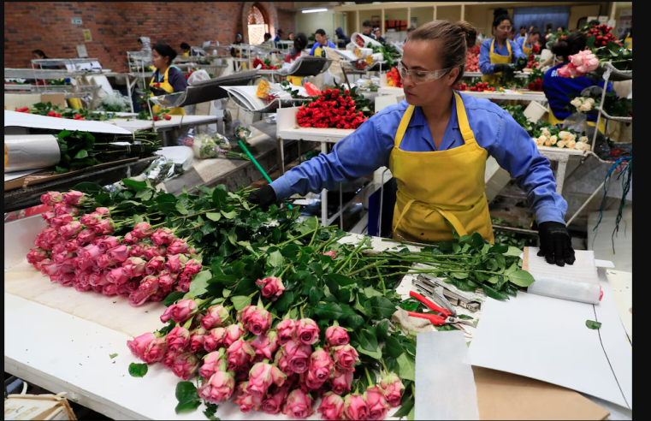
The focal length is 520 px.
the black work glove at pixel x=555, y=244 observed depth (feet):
4.1
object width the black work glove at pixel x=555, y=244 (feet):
0.4
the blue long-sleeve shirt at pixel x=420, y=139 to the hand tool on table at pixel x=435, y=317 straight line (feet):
2.3
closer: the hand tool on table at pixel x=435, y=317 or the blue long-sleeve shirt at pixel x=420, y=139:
hand tool on table
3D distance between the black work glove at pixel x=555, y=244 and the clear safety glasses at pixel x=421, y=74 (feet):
2.0
